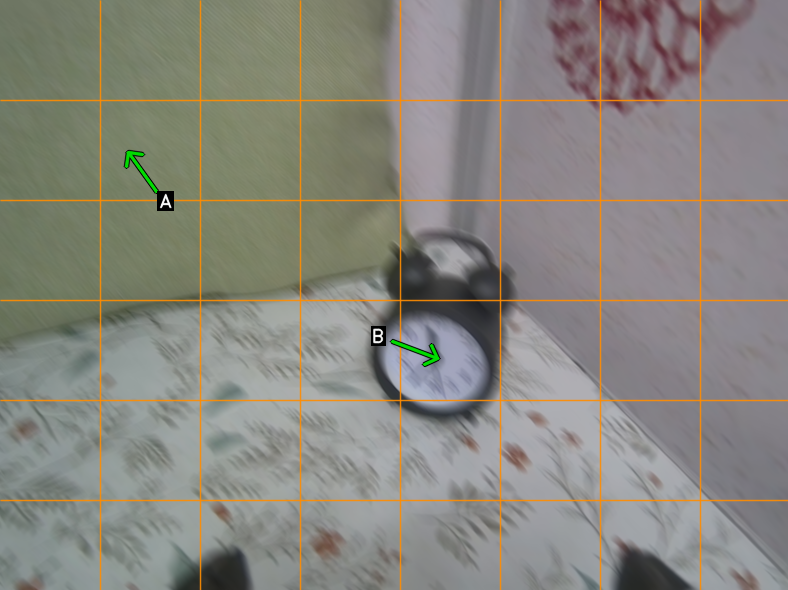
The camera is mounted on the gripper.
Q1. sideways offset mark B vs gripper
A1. right 0.3 cm

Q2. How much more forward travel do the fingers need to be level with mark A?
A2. roughly 24.3 cm

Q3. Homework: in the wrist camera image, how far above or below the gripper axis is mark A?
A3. up 7.6 cm

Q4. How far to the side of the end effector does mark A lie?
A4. left 21.3 cm

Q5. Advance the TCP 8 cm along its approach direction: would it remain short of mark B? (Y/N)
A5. Y

